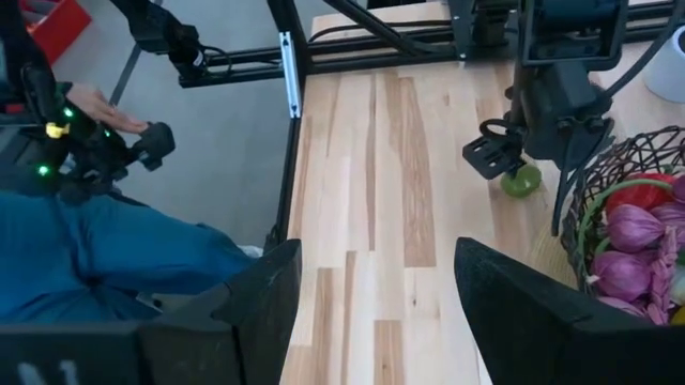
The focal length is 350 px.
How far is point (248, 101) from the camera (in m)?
2.112
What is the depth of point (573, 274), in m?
0.465
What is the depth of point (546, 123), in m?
0.313
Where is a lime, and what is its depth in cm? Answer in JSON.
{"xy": [519, 185], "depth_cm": 50.4}
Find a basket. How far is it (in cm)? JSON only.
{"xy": [628, 160], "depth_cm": 43.4}
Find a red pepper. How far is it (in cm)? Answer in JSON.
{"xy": [645, 196], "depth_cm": 40.8}
